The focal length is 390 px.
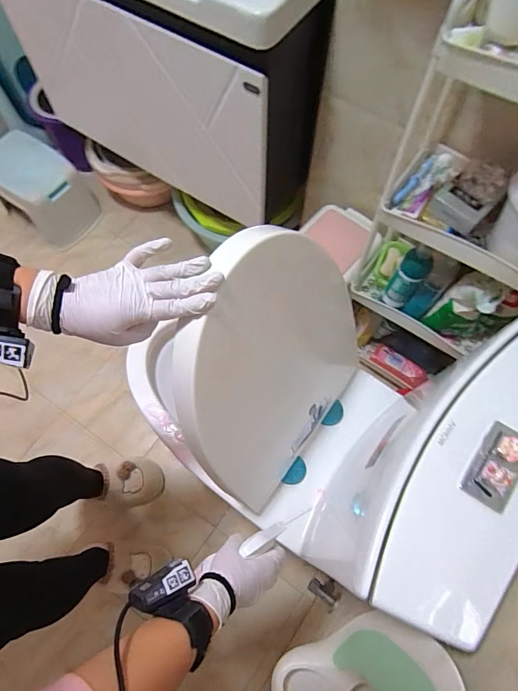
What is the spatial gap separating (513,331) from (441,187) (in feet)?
1.498

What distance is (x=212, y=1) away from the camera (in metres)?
0.713

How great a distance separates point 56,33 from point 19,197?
1.641 feet

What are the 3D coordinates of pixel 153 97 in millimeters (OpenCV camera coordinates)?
(-245, -545, 975)

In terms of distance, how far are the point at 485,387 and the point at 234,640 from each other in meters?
0.966

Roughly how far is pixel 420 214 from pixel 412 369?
1.714 feet

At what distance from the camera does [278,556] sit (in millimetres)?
501

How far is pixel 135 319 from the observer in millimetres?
406

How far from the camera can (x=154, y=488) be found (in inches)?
42.08

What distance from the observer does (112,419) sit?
46.99 inches

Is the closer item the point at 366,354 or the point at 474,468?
the point at 474,468

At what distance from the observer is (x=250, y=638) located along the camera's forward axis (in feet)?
3.097

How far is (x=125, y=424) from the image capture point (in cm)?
119.2

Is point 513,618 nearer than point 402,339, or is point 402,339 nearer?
point 513,618

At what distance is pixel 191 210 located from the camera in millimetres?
1277

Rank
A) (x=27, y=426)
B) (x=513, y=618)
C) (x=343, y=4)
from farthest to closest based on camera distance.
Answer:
(x=27, y=426) > (x=343, y=4) > (x=513, y=618)

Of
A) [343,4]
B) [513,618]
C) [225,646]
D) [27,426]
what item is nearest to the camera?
[513,618]

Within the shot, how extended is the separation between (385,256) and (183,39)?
0.650 m

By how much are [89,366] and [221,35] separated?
932mm

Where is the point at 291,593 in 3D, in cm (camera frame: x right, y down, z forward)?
(8.8, 69.1, 98.4)

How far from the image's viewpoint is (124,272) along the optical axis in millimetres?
419

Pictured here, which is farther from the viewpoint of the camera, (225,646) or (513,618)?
(225,646)

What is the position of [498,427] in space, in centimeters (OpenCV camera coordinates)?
(24.9, 9.2, 40.5)
